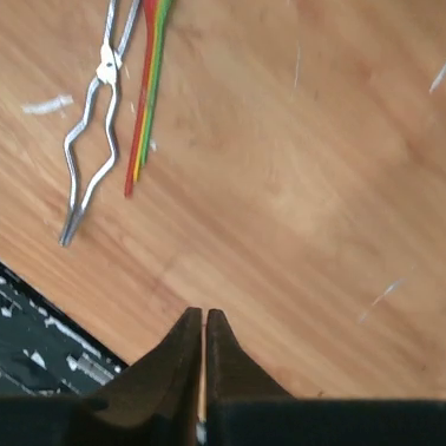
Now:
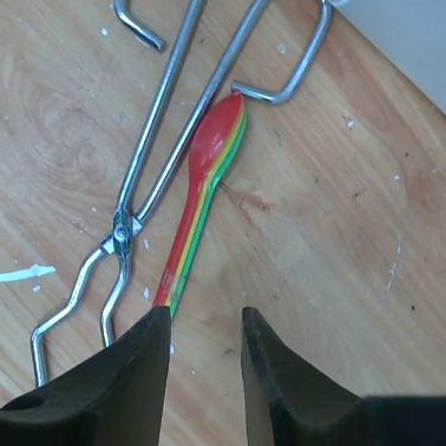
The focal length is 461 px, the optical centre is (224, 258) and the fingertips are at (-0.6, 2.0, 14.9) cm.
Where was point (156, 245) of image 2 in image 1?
[133, 73]
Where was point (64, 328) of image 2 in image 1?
[83, 139]
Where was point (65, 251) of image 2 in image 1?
[75, 84]
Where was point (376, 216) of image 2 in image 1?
[278, 30]
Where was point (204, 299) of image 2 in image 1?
[170, 107]
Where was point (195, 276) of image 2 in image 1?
[161, 91]
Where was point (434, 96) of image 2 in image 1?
out of view
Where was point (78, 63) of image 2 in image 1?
out of view
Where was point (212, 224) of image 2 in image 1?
[168, 52]
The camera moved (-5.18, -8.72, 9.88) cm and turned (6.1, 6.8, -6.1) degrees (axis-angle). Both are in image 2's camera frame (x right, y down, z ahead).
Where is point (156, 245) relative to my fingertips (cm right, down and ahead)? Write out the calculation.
Match in image 1: (133, 73)
Lens distortion: small
With the camera's turn undone = (133, 73) rotated by (-6.1, -6.8, 6.1) degrees = (97, 112)
Disparity in y = 112 - 245 = -133 px
Pixels from centre = 112 - 258 = -146 px
Depth = (focal length · move down - pixels from centre · move ahead) / disparity = (461 · (-8.72) - (-146) · 9.88) / (-133) = (-4019.92 - (-1442.48)) / (-133) = -2577.44 / (-133) = 19.4 cm
Right of the camera = (x - centre x) · depth / focal length = (156 - 224) · 19.4 / 461 = -2.9 cm
Down from the camera = (y - centre y) · depth / focal length = (245 - 258) · 19.4 / 461 = -0.5 cm
Offset = (right, down, depth) - fingertips = (-2.9, -0.5, 19.4) - (-0.6, 2.0, 14.9) = (-2.3, -2.5, 4.5) cm
Between the fingers? no
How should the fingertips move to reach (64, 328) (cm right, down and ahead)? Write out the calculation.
Match in image 1: (83, 139)
Lens distortion: small
With the camera's turn undone = (83, 139) rotated by (-6.1, -6.8, 6.1) degrees = (36, 169)
Disparity in y = 169 - 328 = -159 px
Pixels from centre = 169 - 258 = -89 px
Depth = (focal length · move down - pixels from centre · move ahead) / disparity = (461 · (-8.72) - (-89) · 9.88) / (-159) = (-4019.92 - (-879.32)) / (-159) = -3140.6 / (-159) = 19.8 cm
Right of the camera = (x - centre x) · depth / focal length = (64 - 224) · 19.8 / 461 = -6.9 cm
Down from the camera = (y - centre y) · depth / focal length = (328 - 258) · 19.8 / 461 = 3.0 cm
Offset = (right, down, depth) - fingertips = (-6.9, 3.0, 19.8) - (-0.6, 2.0, 14.9) = (-6.3, 1.0, 4.9) cm
Between the fingers? no
